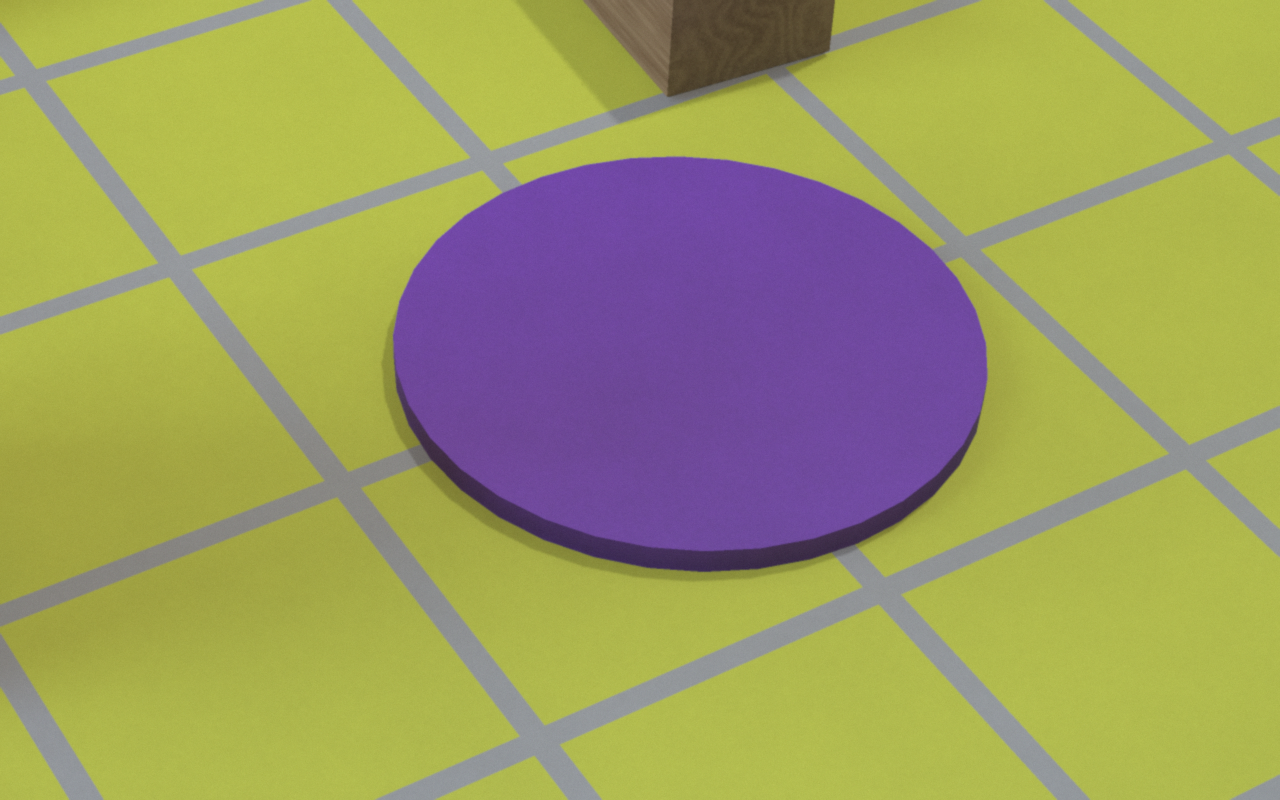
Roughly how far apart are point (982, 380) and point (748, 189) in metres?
0.05

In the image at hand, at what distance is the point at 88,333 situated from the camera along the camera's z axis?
425 mm

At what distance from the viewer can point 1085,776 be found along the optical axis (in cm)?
37.2

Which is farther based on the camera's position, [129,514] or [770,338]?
[770,338]

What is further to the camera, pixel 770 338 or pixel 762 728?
pixel 770 338

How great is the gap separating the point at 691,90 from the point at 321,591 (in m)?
0.12

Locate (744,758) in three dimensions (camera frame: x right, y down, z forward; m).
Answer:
(0.013, 0.045, 0.371)

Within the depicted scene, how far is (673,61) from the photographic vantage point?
467 mm

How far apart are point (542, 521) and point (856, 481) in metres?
0.04

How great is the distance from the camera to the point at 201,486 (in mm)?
403

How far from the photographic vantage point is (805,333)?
1.397 feet

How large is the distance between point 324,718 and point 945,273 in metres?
0.12

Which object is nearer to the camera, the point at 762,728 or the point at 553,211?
the point at 762,728

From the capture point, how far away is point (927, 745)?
14.73 inches

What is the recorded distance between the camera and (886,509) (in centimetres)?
40.0

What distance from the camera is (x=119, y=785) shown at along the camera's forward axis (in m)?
0.36

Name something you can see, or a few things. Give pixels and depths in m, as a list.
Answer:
- coaster [689,363]: 0.420 m

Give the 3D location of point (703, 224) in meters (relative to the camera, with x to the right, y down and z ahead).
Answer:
(0.010, -0.026, 0.443)
